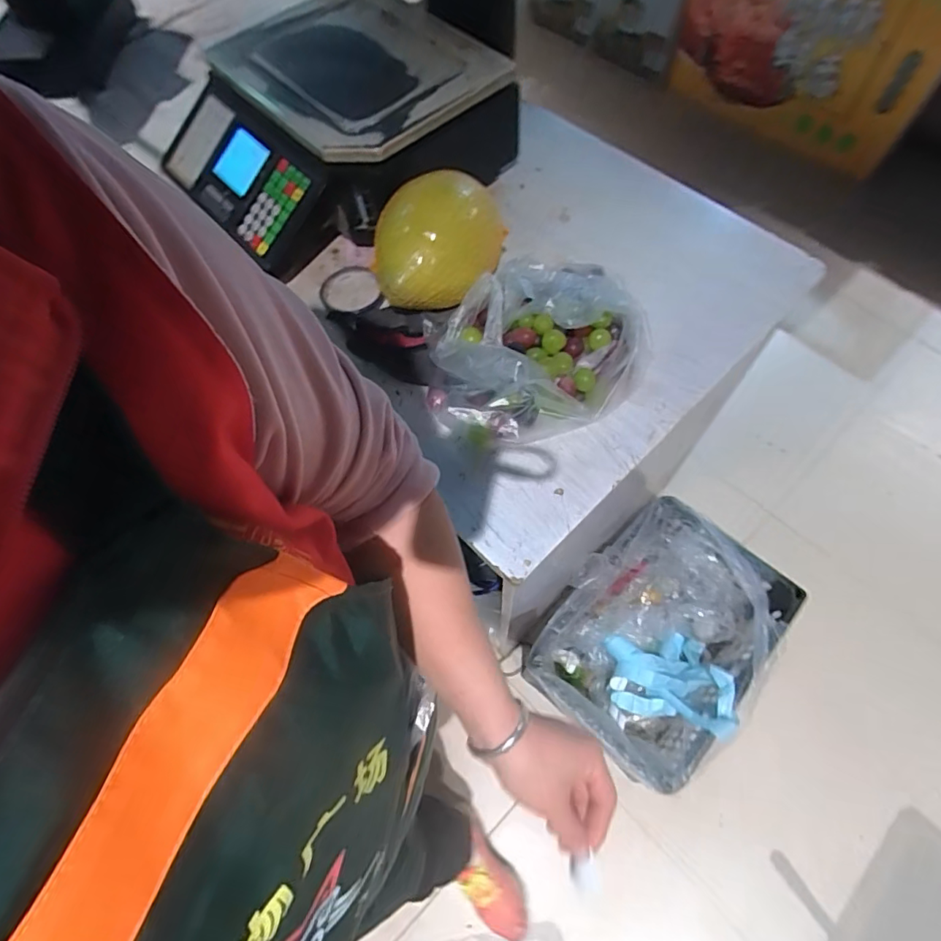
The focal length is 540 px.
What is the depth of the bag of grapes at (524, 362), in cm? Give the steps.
Endpoints: (428, 352), (647, 350)
Actual size ≈ 26.1 cm
Size in pixels = √((647 - 428)² + (352 - 350)²) = 219 px
Distance from the camera = focal length × actual size / size in pixels = 540 × 26.1 / 219 = 64.4 cm
